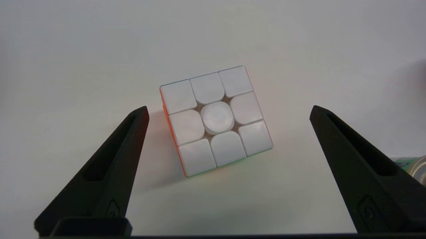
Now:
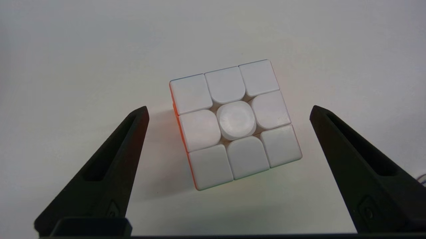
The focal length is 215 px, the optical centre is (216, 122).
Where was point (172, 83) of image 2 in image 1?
[162, 88]
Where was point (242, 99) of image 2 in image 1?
[222, 99]
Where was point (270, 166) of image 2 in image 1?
[246, 155]
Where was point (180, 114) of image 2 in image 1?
[170, 114]
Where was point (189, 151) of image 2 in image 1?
[178, 145]
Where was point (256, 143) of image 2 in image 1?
[235, 136]
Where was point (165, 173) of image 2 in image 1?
[158, 166]
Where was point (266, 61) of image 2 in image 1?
[242, 66]
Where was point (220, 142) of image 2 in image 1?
[204, 136]
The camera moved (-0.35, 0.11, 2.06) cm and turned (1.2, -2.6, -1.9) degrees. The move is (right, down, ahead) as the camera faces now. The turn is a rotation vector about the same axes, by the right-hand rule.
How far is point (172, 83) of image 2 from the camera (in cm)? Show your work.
Match in image 1: (162, 88)
Lens distortion: small
With the camera's turn undone = (162, 88) rotated by (-1.2, 2.6, 1.9) degrees = (173, 91)
Shift in y = 91 − 83 = 8 px, too small to triangulate
Depth ≈ 10.6 cm
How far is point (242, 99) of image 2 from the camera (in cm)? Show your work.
Match in image 1: (222, 99)
Lens distortion: small
With the camera's turn undone = (222, 99) rotated by (-1.2, 2.6, 1.9) degrees = (232, 104)
Shift in x = 232 − 242 = -10 px
Pixels from centre = 232 − 216 = 16 px
Depth = (focal length × move right − pixels from centre × move ahead) / shift = (215 × (-0.35) − 16 × 2.06) / (-10) = (-75.25 − 32.96) / (-10) = -108.21 / (-10) = 10.8 cm
